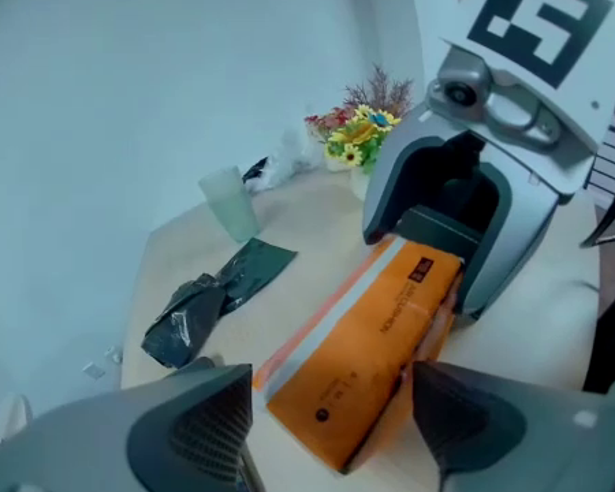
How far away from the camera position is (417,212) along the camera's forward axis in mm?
158

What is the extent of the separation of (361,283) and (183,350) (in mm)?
230

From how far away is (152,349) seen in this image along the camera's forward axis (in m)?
0.203

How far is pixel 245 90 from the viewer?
27.51 inches

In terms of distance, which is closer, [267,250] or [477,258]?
[477,258]

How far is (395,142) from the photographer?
5.33 inches

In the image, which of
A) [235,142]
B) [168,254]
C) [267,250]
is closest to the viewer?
[267,250]

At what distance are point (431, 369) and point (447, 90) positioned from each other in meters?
0.145

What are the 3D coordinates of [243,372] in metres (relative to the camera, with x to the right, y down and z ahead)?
(-0.027, 0.050, 0.073)

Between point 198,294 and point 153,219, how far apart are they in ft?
2.187

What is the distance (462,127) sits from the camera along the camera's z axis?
0.095 meters

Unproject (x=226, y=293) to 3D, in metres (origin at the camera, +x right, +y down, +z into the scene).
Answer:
(-0.114, 0.063, 0.275)

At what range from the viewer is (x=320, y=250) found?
33.4 cm

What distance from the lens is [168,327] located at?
8.69 inches

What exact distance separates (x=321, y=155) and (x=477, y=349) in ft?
2.469

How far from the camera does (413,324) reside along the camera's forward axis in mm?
98

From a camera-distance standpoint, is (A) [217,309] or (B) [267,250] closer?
(A) [217,309]

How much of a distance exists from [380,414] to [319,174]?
2.190 ft

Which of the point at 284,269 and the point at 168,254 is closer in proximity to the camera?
the point at 284,269

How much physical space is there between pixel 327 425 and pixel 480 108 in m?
0.177

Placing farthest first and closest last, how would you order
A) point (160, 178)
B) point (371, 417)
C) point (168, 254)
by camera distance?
point (160, 178), point (168, 254), point (371, 417)

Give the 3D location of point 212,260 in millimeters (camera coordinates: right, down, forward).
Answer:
(-189, 26, 397)

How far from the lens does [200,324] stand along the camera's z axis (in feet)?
0.791
